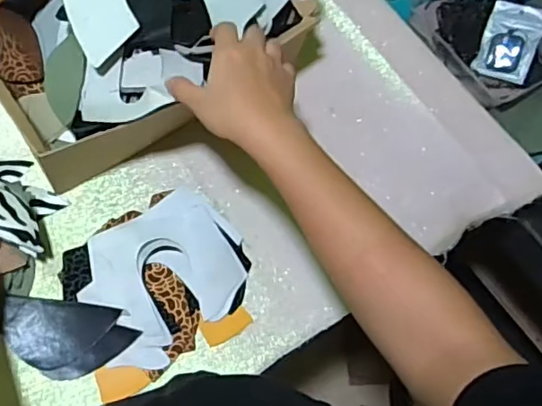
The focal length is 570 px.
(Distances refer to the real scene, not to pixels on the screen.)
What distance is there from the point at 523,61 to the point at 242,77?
1.701 feet

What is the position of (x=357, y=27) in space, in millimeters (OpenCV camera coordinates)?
(102, -214, 711)

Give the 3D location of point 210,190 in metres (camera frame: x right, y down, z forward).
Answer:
(-0.068, -0.014, 0.623)

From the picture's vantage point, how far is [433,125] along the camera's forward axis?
689mm

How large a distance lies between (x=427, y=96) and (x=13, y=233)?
1.615 ft

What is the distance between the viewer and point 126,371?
545 millimetres

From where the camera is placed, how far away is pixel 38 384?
1.730ft

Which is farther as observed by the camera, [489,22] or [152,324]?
[489,22]

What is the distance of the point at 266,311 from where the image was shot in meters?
0.594

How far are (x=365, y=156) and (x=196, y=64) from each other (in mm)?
242

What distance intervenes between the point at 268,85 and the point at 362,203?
115 millimetres

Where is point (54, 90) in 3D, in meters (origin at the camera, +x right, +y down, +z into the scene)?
(-0.223, -0.116, 0.555)

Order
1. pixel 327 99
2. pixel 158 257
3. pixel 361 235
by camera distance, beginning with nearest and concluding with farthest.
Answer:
pixel 361 235
pixel 158 257
pixel 327 99

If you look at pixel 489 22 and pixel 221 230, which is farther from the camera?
pixel 489 22

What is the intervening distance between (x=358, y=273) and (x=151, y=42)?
293mm

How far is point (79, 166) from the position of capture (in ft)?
1.961

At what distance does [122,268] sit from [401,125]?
35.8cm

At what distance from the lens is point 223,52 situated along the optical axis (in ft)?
1.489

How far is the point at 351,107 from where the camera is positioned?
68.1cm

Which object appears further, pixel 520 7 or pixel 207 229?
pixel 520 7

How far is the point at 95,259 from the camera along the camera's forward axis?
21.96 inches

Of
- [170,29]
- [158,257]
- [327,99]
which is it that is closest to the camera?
[170,29]

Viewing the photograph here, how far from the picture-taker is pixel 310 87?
27.17 inches
